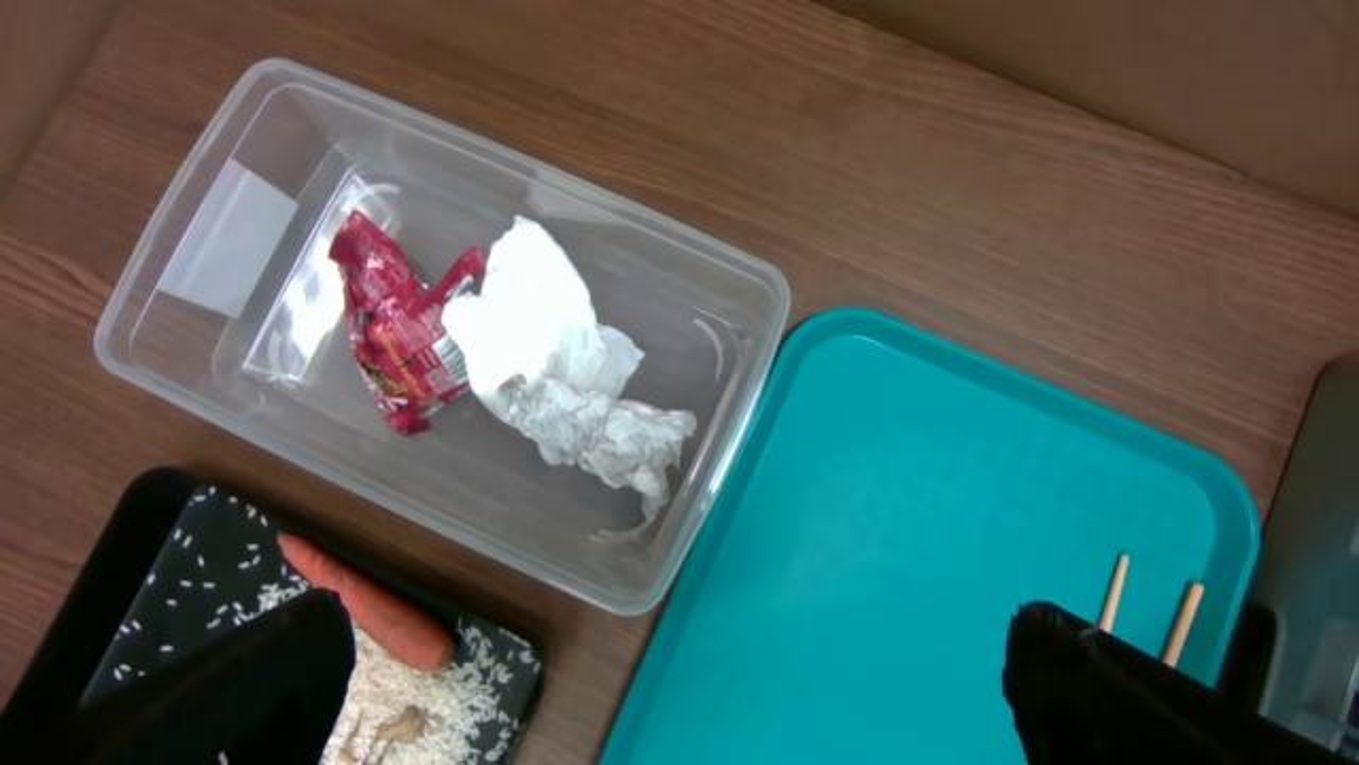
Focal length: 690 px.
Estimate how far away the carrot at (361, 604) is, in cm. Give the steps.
Actual size ≈ 12.5 cm
Endpoints: (283, 552), (450, 663)
Size in the image = √((450 − 283)² + (663 − 552)²) = 201 px
Depth = focal length × actual size ÷ size in the image = 690 × 12.5 ÷ 201 = 42.9 cm
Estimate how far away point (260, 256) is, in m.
0.425
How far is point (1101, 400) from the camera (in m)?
0.433
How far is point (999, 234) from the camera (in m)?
0.451
